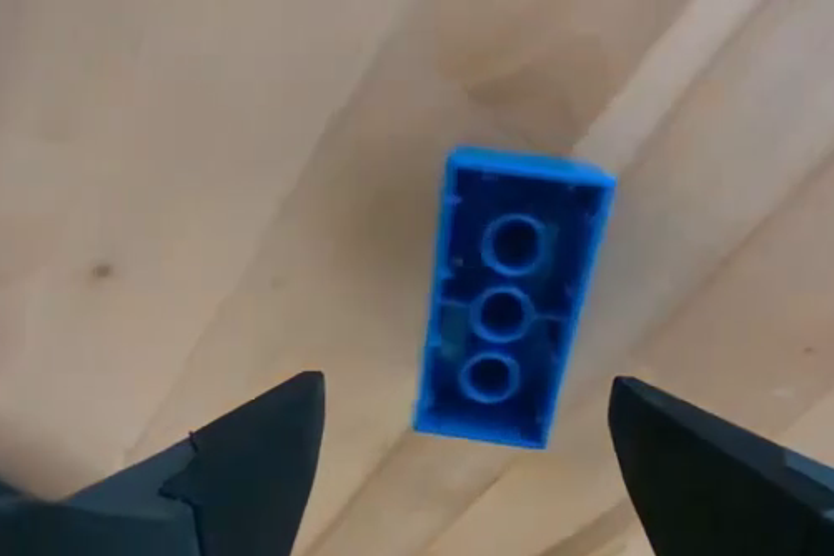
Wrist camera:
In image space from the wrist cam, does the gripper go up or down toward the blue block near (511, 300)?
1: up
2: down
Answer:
1
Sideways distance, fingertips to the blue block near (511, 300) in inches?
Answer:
Right: 0.4 inches
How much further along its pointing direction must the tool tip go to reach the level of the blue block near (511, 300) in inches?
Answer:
0.6 inches
